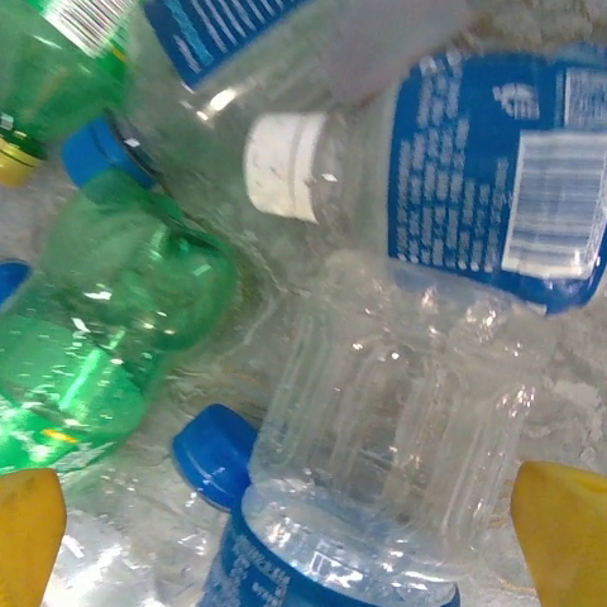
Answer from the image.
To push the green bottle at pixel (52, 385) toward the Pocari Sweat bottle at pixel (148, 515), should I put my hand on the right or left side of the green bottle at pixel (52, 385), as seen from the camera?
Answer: Left
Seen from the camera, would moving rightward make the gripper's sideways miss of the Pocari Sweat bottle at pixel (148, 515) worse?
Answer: Yes
